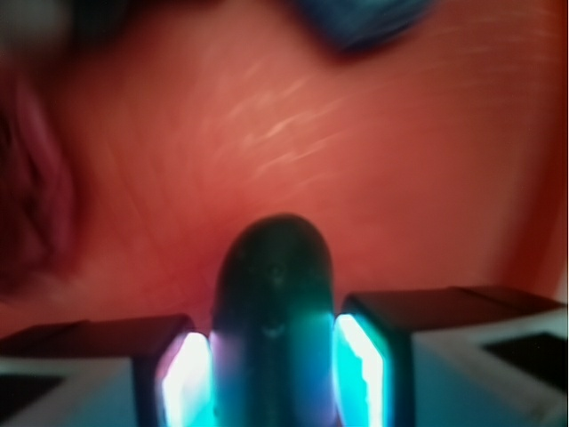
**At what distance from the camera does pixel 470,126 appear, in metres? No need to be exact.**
0.10m

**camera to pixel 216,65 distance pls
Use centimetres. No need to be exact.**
9cm

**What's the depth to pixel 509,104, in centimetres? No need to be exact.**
10cm

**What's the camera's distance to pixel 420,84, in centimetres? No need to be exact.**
9cm

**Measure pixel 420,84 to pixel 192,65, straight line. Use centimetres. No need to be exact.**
7cm

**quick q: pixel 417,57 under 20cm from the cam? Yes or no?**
yes

